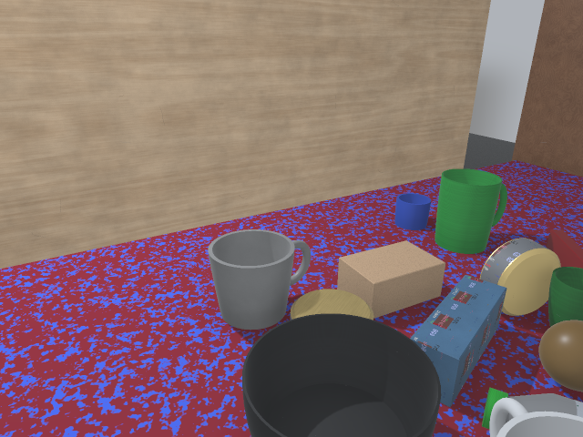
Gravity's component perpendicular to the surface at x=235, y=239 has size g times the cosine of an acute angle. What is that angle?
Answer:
85°
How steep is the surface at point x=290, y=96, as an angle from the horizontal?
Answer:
90°
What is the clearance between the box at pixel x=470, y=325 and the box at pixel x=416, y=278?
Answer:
3.6 cm
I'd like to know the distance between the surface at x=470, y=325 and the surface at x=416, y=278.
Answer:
11.1 cm
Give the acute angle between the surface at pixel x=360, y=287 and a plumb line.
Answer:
0°
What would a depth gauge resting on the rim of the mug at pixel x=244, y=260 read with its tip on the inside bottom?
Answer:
7.6 cm
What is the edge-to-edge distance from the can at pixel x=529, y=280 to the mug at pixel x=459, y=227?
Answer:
11.2 cm
